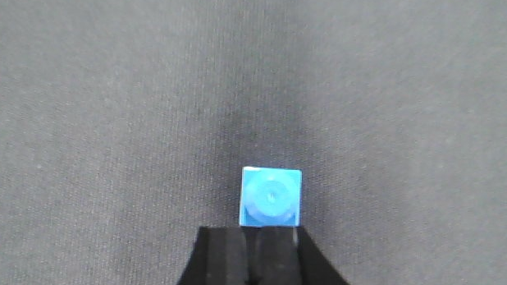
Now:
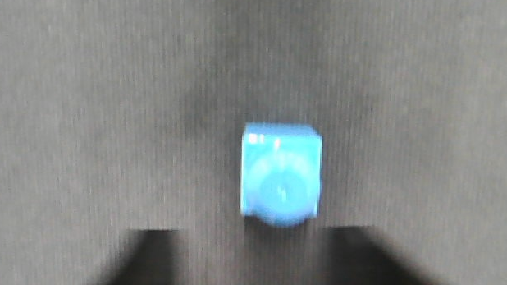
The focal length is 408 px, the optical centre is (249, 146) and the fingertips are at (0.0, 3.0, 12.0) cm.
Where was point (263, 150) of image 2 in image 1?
[257, 172]
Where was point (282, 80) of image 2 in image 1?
[273, 141]
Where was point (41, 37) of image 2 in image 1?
[98, 105]
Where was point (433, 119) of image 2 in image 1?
[386, 174]
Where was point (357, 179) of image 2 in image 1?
[331, 220]
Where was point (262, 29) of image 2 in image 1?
[258, 106]
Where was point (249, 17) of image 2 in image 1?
[250, 99]
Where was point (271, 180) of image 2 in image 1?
[264, 188]
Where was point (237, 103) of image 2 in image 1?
[239, 157]
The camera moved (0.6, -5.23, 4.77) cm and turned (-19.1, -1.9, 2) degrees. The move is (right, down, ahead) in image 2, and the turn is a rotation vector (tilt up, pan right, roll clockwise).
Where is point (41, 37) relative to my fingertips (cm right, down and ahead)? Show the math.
Same point in image 1: (98, 105)
Lens distortion: small
Without the rotation = (98, 105) rotated by (19.1, 1.9, -2) degrees = (96, -36)
Disparity in y = -36 − 37 = -73 px
Pixels from centre = -36 − 146 = -182 px
Depth = (focal length × move down − pixels from centre × move ahead) ÷ disparity = (408 × (-5.23) − (-182) × 4.77) ÷ (-73) = (-2133.84 − (-868.14)) ÷ (-73) = -1265.7 ÷ (-73) = 17.3 cm
Right of the camera = (x − centre x) × depth ÷ focal length = (41 − 249) × 17.3 ÷ 408 = -8.8 cm
Down from the camera = (y − centre y) × depth ÷ focal length = (37 − 146) × 17.3 ÷ 408 = -4.6 cm
Offset = (right, down, depth) − fingertips = (-8.8, -4.6, 17.3) − (0.0, 3.0, 12.0) = (-8.8, -7.6, 5.3) cm
Between the fingers? no
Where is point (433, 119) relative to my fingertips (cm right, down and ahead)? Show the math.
Same point in image 1: (386, 174)
Lens distortion: small
Without the rotation = (386, 174) rotated by (19.1, 1.9, -2) degrees = (405, 29)
Disparity in y = 29 − 119 = -90 px
Pixels from centre = 29 − 146 = -117 px
Depth = (focal length × move down − pixels from centre × move ahead) ÷ disparity = (408 × (-5.23) − (-117) × 4.77) ÷ (-90) = (-2133.84 − (-558.09)) ÷ (-90) = -1575.75 ÷ (-90) = 17.5 cm
Right of the camera = (x − centre x) × depth ÷ focal length = (433 − 249) × 17.5 ÷ 408 = 7.9 cm
Down from the camera = (y − centre y) × depth ÷ focal length = (119 − 146) × 17.5 ÷ 408 = -1.2 cm
Offset = (right, down, depth) − fingertips = (7.9, -1.2, 17.5) − (0.0, 3.0, 12.0) = (7.9, -4.2, 5.5) cm
Between the fingers? no
